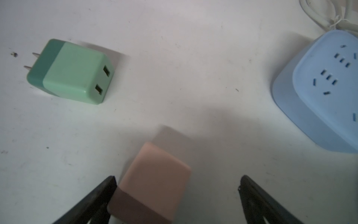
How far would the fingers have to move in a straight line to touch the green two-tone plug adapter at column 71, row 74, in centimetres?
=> It measures 11.3 centimetres.
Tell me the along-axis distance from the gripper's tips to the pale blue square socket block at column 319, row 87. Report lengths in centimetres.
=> 4.9 centimetres or so.
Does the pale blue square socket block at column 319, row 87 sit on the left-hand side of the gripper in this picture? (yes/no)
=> no
